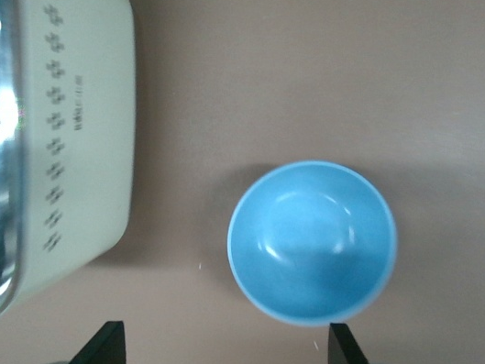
Q1. I'm trying to aim at the blue bowl at column 312, row 236 — tell me the sideways and up/down shift.
A1. Right by 6.8cm / up by 2.4cm.

Q2. Along the approach axis only, how far from the fingertips to the blue bowl at column 312, row 236?
A2. 16.5cm.

